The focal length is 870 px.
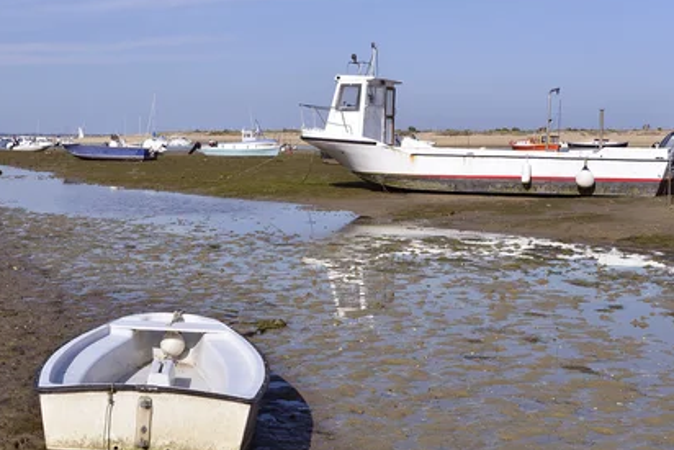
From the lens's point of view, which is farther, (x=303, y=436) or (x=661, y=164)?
(x=661, y=164)

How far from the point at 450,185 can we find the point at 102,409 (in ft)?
84.9

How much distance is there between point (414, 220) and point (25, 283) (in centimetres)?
1345

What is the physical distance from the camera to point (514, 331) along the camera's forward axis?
1091 cm

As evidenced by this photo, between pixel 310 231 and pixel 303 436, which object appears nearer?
pixel 303 436

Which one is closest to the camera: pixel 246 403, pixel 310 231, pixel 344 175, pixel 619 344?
pixel 246 403

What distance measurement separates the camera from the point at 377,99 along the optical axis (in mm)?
31107

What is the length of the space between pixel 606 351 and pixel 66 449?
6313mm

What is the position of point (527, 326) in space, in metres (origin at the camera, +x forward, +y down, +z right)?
(11.19, 1.29, 2.42)

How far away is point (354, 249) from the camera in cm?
1877

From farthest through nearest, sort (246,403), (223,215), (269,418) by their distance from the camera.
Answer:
1. (223,215)
2. (269,418)
3. (246,403)

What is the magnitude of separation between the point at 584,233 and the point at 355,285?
9.50 m

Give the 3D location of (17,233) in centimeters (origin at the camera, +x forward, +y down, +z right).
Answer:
(2070, 20, -770)

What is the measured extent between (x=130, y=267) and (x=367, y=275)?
4.34 metres

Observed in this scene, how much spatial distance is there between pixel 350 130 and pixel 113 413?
82.8ft

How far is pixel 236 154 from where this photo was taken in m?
76.3

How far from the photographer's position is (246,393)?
6.30 metres

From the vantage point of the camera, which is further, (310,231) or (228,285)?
(310,231)

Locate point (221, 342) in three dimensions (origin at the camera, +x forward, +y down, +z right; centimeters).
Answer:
(798, 108, -106)

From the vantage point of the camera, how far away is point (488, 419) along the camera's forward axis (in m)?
7.64

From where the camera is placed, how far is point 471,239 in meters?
20.5

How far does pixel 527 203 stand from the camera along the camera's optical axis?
29124 millimetres

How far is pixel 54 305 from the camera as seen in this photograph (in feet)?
39.8
